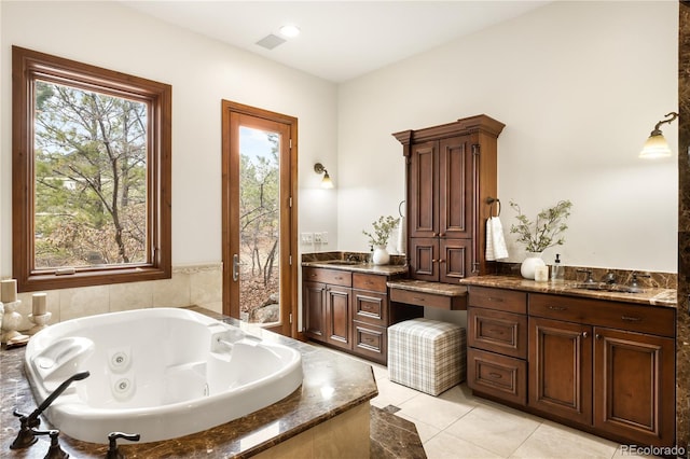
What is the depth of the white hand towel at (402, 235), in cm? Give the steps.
Edges: (403, 216), (401, 254)
Actual size ~ 36.1 cm
Size in the image = sqrt((403 - 401)**2 + (254 - 216)**2) = 38 px
Focal length ~ 380 px
Distance = focal length * actual size / size in the image = 380 * 36.1 / 38 = 361.0 cm
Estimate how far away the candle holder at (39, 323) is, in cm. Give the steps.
Edges: (28, 316), (51, 316)
Actual size ~ 14.3 cm
Size in the image = 51 - 28 = 23 px
Distance = focal length * actual size / size in the image = 380 * 14.3 / 23 = 236.3 cm
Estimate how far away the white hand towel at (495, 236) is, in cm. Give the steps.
Edges: (497, 216), (497, 261)
Actual size ~ 35.0 cm
Size in the image = 261 - 216 = 45 px
Distance = focal length * actual size / size in the image = 380 * 35.0 / 45 = 295.6 cm
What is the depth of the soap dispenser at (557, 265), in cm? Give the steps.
Edges: (557, 253), (557, 280)
Actual size ~ 19.9 cm
Size in the image = 280 - 253 = 27 px
Distance = focal length * actual size / size in the image = 380 * 19.9 / 27 = 280.1 cm
